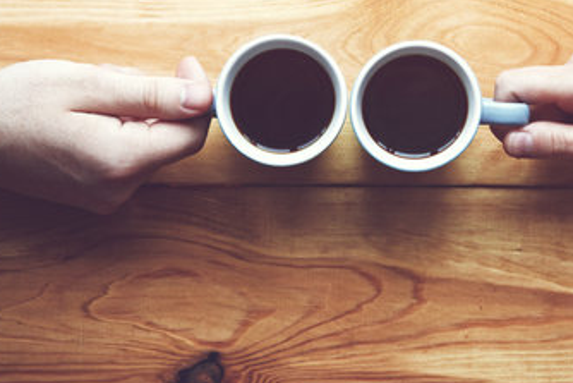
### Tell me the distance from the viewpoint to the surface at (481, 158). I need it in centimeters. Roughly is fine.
59 cm

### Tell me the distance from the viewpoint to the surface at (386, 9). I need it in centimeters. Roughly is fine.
60 cm

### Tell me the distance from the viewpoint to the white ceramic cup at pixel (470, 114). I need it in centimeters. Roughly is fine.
52 cm

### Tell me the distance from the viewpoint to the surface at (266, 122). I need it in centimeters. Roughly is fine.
54 cm

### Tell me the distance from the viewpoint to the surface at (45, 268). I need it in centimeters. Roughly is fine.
59 cm

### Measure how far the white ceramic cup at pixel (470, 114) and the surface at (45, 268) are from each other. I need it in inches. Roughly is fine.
13 in

